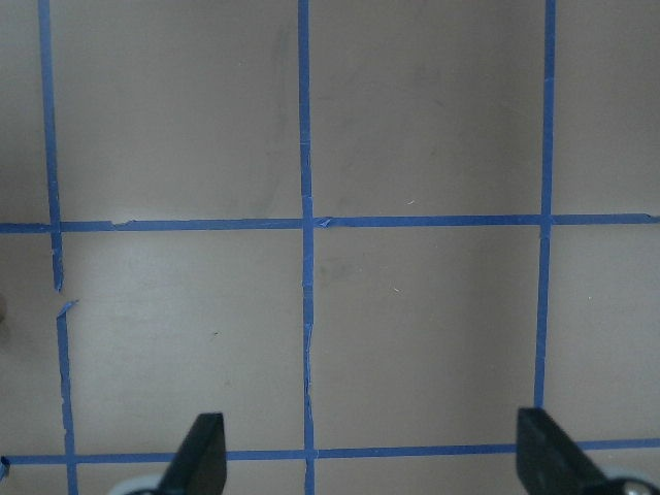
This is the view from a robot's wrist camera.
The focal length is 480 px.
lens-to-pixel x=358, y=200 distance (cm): 46.6
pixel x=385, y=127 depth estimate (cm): 45.8
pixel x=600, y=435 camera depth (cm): 50.0
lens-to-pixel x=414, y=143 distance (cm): 46.1
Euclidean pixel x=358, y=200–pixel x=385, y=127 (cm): 7.4
